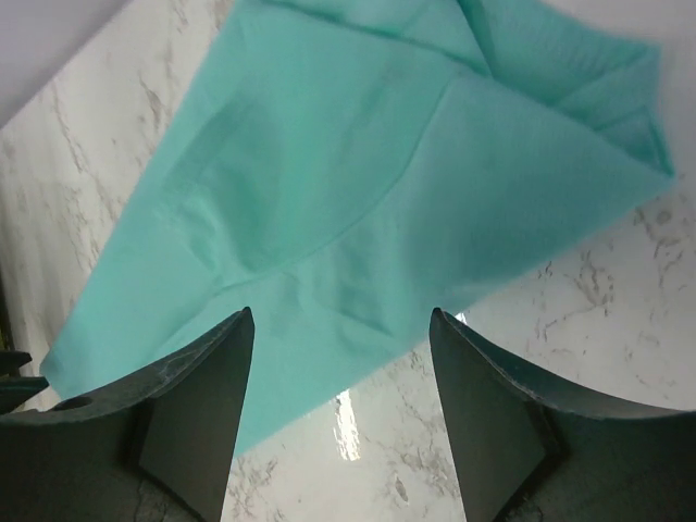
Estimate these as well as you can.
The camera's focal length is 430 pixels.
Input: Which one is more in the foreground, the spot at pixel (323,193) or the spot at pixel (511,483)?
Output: the spot at pixel (511,483)
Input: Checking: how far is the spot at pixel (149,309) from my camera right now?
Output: 14.1 inches
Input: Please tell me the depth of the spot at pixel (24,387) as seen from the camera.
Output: 17.0 inches
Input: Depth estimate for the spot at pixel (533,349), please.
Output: 6.9 inches
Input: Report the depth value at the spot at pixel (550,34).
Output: 6.2 inches
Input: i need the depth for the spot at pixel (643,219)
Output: 5.8 inches
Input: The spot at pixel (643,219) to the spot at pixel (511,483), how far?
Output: 4.6 inches
